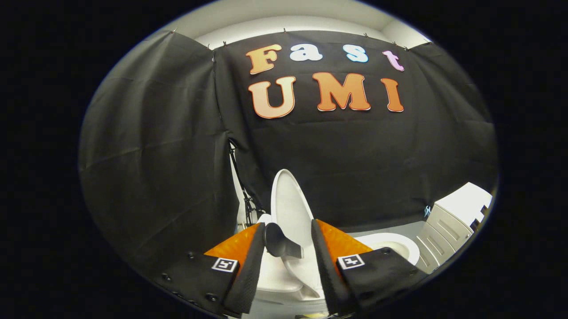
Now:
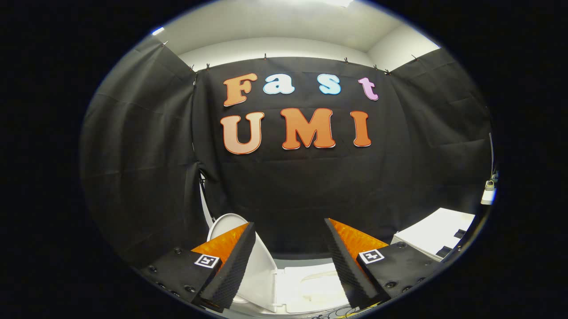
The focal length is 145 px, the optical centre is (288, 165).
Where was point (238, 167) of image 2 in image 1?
[271, 131]
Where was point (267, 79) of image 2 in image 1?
[292, 48]
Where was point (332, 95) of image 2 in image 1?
[361, 63]
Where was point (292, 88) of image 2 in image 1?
[319, 56]
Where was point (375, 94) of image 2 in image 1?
[400, 65]
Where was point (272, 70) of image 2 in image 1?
[295, 41]
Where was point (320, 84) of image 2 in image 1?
[347, 53]
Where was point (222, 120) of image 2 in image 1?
[250, 87]
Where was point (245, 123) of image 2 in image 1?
[275, 88]
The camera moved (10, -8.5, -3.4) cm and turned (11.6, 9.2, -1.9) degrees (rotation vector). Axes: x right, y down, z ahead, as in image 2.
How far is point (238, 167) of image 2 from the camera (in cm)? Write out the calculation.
In image 1: (271, 131)
Lens distortion: too large to triangulate
Estimated depth ≈ 108.6 cm
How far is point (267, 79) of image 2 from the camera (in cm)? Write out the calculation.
In image 1: (292, 48)
Lens distortion: too large to triangulate
Estimated depth ≈ 104.6 cm
